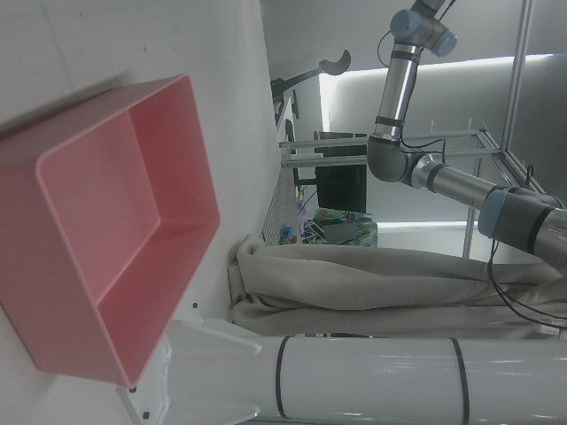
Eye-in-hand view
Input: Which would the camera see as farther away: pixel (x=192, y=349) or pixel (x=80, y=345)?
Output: pixel (x=192, y=349)
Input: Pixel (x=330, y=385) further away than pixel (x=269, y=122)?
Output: No.
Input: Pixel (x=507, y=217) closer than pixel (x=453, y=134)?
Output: Yes.
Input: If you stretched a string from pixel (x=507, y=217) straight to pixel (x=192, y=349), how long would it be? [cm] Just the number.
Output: 72.8
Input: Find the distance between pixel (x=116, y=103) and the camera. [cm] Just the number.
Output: 42.8
